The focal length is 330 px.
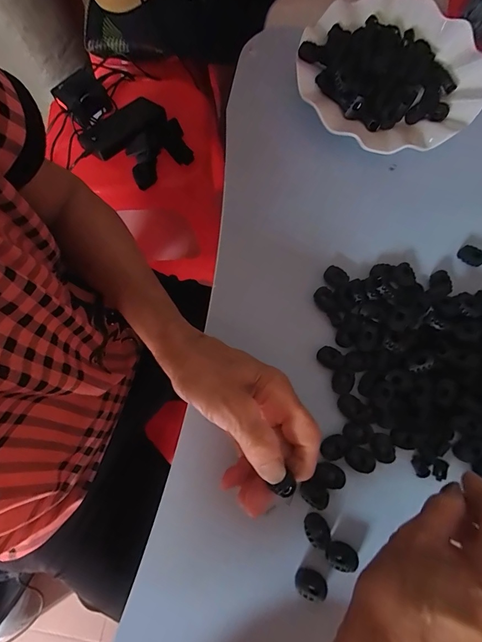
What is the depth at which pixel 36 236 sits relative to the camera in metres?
0.262

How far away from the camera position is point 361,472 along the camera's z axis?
260mm

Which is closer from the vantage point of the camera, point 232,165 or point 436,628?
point 436,628

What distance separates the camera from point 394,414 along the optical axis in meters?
0.264

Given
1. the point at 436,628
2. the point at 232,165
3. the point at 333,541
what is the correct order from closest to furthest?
1. the point at 436,628
2. the point at 333,541
3. the point at 232,165

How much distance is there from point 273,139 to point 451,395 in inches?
12.10

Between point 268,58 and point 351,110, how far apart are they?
0.356ft

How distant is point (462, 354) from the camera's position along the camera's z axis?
0.264 meters

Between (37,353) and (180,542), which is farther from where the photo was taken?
(180,542)

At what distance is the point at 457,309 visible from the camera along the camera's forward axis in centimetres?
27.5

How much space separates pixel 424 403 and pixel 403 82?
0.293 meters

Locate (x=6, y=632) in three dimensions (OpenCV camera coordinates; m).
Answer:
(-0.405, 0.540, 0.604)

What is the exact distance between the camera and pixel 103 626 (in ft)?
2.773

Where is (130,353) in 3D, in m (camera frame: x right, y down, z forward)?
(-0.117, 0.035, 0.358)

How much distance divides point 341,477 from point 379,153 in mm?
278

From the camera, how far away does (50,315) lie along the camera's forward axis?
240 millimetres

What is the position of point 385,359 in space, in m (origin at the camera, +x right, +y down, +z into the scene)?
(0.116, 0.031, 0.270)

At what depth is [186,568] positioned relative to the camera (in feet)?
0.838

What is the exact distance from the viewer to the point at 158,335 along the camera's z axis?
245 mm

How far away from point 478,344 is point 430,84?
0.256m

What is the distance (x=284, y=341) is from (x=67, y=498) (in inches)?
11.05

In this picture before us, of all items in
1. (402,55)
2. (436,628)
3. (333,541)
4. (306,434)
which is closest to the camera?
(436,628)

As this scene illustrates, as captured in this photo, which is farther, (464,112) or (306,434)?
(464,112)
